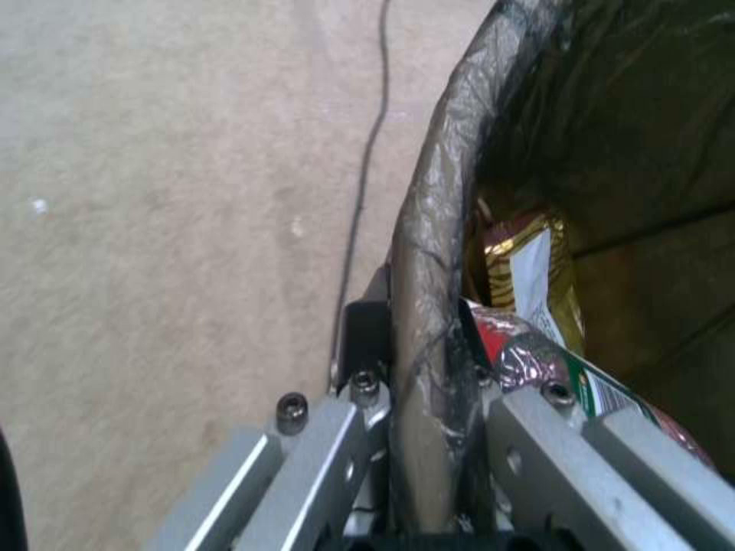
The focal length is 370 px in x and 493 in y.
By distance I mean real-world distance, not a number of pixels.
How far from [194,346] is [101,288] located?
0.304ft

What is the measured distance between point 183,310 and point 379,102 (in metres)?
0.39

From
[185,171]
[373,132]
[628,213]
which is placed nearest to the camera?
[628,213]

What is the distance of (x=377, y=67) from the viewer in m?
0.65

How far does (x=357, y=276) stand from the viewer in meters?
0.47

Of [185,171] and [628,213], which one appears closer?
[628,213]

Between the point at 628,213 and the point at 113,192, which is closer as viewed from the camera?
the point at 628,213

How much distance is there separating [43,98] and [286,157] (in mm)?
292

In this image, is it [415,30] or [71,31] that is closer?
[71,31]

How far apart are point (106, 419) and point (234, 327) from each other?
0.13 meters

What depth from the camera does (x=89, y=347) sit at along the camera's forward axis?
1.059 ft

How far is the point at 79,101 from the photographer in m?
0.46

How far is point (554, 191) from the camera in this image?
244 mm

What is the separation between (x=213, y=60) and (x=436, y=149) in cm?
53.2

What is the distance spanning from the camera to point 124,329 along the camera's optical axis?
13.38 inches

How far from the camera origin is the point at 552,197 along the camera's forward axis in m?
0.25

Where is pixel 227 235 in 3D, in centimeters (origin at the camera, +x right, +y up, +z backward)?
(-17.0, 3.8, -45.7)

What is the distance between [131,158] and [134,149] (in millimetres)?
11

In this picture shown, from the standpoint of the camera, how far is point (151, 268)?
379mm

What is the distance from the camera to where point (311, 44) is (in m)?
0.65

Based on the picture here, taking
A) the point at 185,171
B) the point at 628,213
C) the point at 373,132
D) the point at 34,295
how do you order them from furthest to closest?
the point at 373,132
the point at 185,171
the point at 34,295
the point at 628,213

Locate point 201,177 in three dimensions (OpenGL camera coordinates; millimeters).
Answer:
(-204, 93, -465)

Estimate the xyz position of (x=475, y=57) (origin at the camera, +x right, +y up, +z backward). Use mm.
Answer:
(43, 65, -147)
